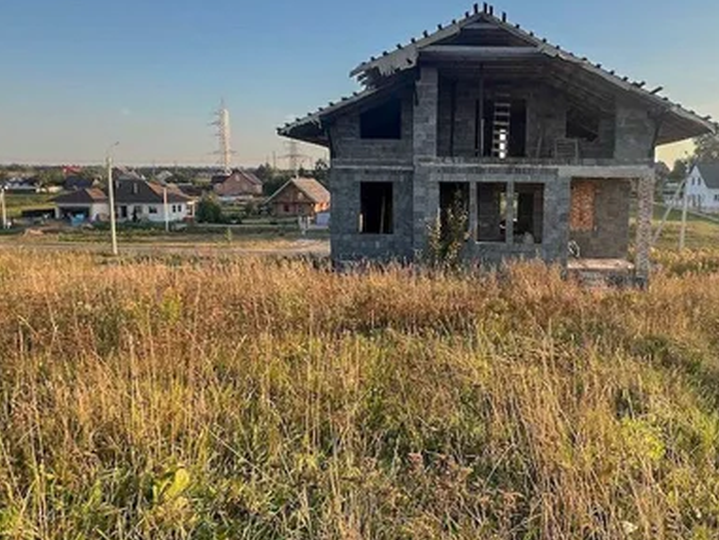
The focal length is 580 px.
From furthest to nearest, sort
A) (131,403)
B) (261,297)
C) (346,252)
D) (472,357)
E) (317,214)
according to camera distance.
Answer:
(317,214) → (346,252) → (261,297) → (472,357) → (131,403)

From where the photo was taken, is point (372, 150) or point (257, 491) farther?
point (372, 150)

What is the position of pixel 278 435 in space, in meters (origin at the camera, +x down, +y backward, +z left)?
(1.18, -4.39, 0.52)

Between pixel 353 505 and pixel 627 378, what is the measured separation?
3248 millimetres

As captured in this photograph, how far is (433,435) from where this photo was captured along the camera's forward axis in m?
4.40

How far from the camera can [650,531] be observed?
2.85 m

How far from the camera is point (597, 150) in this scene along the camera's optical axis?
49.0 ft

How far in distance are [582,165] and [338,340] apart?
10268 millimetres

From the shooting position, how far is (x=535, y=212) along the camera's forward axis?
16870 millimetres

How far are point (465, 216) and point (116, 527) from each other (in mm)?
13157

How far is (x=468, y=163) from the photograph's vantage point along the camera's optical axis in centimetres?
1456

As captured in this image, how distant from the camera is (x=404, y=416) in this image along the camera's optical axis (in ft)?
15.3

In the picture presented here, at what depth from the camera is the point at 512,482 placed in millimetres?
3674

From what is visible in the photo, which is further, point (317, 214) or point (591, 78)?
point (317, 214)

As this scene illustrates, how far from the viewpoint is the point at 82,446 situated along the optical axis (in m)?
4.11

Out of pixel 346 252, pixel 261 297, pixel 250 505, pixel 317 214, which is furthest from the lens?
pixel 317 214

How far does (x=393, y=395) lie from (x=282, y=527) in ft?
6.43

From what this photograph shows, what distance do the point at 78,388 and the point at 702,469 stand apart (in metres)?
4.46

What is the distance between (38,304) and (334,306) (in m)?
3.29

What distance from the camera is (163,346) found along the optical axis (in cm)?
597

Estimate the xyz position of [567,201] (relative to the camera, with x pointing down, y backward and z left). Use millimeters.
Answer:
(-1833, -14403, -5550)

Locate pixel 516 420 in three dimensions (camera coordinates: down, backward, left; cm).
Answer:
(115, -430, -123)

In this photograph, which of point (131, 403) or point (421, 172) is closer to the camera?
point (131, 403)
